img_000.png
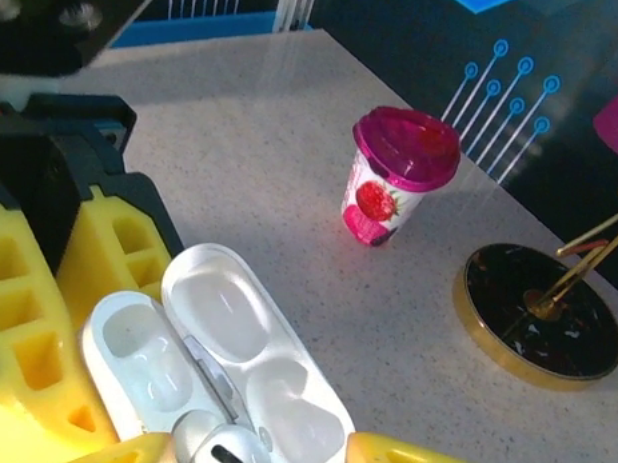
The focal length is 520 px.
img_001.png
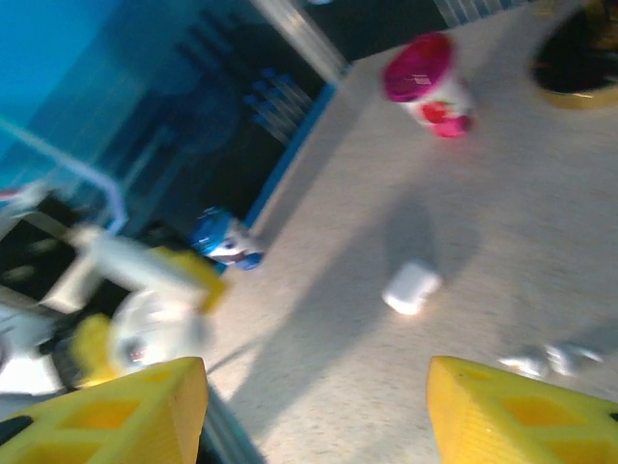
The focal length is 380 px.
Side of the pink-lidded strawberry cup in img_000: right.
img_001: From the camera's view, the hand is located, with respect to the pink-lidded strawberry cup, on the left.
